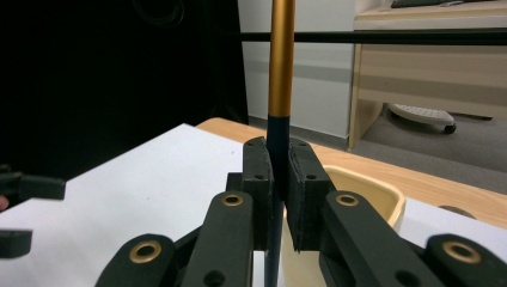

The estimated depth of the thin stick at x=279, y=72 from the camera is 0.083 m.
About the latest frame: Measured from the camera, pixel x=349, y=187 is 0.236 m away.
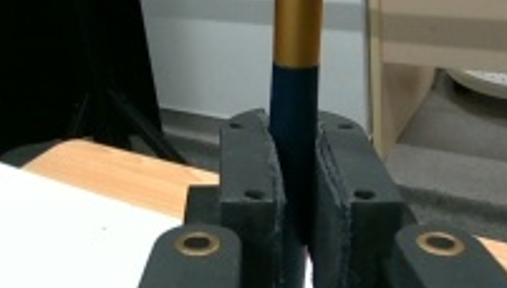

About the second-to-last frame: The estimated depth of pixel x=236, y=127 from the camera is 0.634 m.
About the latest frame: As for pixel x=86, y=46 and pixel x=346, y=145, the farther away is pixel x=86, y=46.
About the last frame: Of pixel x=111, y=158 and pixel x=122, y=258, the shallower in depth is pixel x=122, y=258.
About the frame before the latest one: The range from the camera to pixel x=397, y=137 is 1.590 m.
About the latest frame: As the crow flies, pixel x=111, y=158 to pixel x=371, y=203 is 0.561 m.
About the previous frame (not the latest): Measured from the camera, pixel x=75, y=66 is 1.048 m away.
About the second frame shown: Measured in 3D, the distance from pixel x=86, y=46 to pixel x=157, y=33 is 0.267 m.
